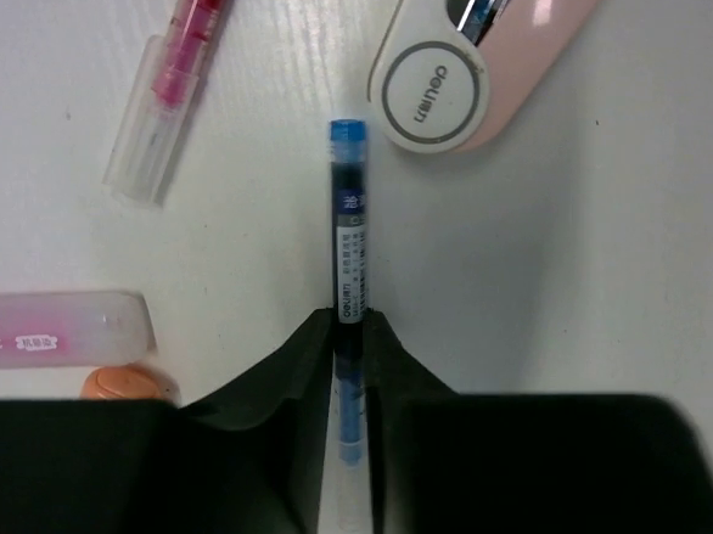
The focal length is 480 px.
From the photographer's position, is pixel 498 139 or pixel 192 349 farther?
pixel 192 349

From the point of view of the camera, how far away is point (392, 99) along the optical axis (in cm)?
10.2

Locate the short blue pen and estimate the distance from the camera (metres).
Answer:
(348, 214), 0.130 metres

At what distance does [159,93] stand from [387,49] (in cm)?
6.5

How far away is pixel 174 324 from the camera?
153 mm

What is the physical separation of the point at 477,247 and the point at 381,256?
28mm

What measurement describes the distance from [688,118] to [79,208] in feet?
0.564

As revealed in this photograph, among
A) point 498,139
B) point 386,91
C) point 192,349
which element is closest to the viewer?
point 386,91

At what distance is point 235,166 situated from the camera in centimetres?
13.4

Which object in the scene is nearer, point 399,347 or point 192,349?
point 399,347

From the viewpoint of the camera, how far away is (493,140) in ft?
0.420

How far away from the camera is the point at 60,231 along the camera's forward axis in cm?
14.4

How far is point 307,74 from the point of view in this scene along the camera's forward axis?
124 mm

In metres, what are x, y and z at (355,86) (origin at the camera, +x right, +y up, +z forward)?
(0.000, 0.047, 0.125)

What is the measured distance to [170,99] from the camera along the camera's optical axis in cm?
12.6

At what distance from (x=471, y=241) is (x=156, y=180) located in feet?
0.303

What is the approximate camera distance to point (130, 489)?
0.139 feet

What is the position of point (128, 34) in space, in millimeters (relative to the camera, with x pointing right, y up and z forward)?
(-59, 60, 123)
